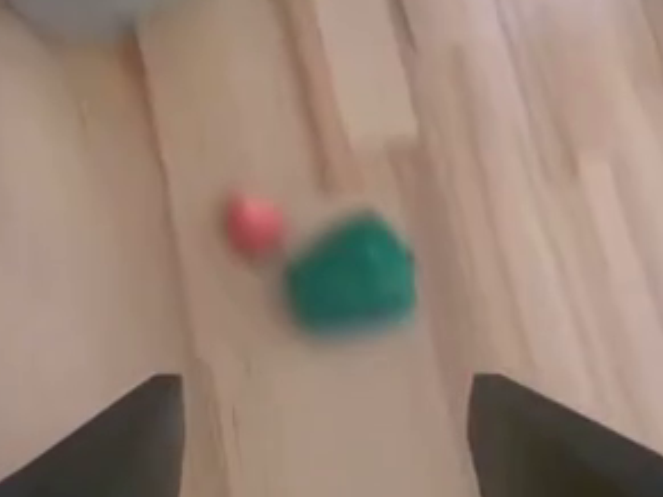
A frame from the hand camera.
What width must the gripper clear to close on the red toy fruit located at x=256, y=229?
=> around 2.5 cm
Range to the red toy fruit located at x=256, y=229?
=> around 31.3 cm
